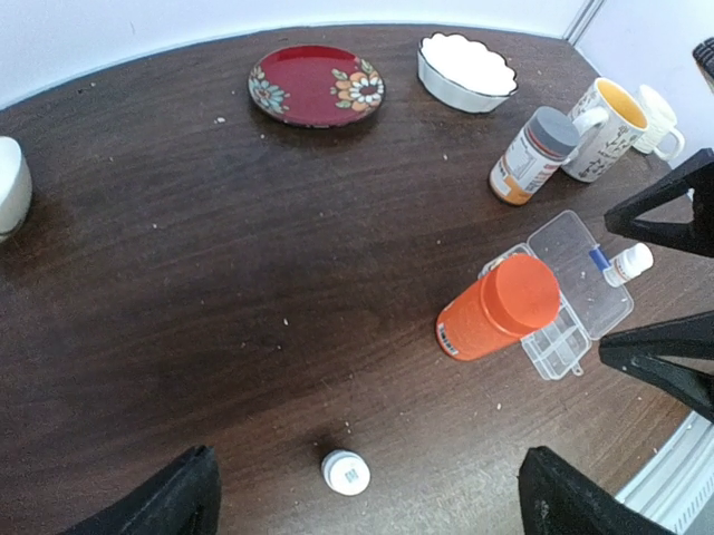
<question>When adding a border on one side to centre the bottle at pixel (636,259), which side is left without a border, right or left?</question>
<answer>Left</answer>
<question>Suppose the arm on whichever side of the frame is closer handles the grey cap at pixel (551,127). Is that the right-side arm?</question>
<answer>Yes</answer>
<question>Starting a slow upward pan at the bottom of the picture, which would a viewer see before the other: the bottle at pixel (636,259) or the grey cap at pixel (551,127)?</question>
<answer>The bottle</answer>
